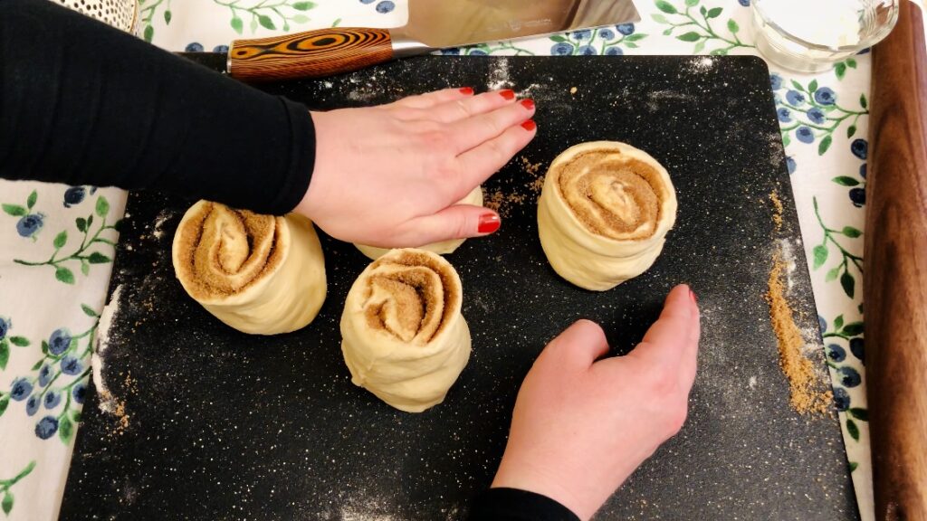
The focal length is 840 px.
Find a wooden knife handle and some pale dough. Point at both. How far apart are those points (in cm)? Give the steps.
Wooden knife handle: pixel (310, 52), depth ≈ 63.2 cm
Pale dough: pixel (406, 330), depth ≈ 52.3 cm
Offset in the image plane ≈ 21.5 cm
Depth offset = 63.2 − 52.3 = 10.9 cm
Total distance = √(offset in the image plane² + depth offset²) = √(21.5² + 10.9²) = 24.1 cm
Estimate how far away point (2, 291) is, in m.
0.617
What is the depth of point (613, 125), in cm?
64.6
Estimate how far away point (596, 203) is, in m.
0.569
